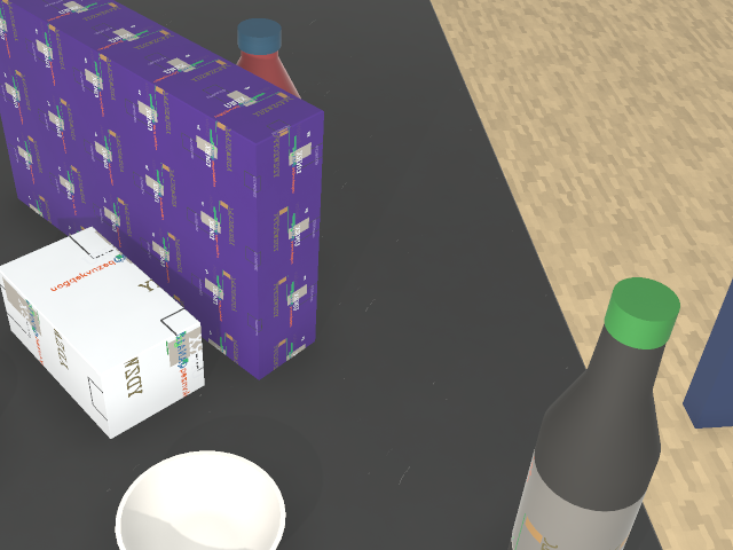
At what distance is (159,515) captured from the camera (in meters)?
0.595

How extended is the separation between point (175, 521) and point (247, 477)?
0.170 feet

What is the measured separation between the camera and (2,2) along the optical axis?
2.301ft

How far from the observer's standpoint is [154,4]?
1.162 metres

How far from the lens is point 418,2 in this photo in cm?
120.8

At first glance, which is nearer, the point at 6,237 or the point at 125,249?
the point at 125,249

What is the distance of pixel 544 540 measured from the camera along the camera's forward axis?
1.699 ft

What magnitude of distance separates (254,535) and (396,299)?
0.822 ft

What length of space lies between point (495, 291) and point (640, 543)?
0.246 metres

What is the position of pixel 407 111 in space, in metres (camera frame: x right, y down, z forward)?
(0.042, -0.169, 1.002)

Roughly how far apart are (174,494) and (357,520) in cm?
11.7

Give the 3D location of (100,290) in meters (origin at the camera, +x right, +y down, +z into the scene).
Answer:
(-0.185, 0.011, 0.668)

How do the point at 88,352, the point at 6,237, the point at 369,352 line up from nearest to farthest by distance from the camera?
the point at 88,352 → the point at 369,352 → the point at 6,237

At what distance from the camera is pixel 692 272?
2209 millimetres

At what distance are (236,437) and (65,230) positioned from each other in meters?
0.268

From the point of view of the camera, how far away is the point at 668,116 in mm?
2745

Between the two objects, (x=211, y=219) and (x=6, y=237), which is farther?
(x=6, y=237)

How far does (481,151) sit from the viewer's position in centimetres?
95.2

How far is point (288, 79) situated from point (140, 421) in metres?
0.260

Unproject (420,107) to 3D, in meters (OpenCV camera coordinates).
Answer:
(0.057, -0.175, 1.011)

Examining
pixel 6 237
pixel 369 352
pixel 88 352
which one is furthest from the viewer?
pixel 6 237

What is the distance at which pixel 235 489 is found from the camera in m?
0.607
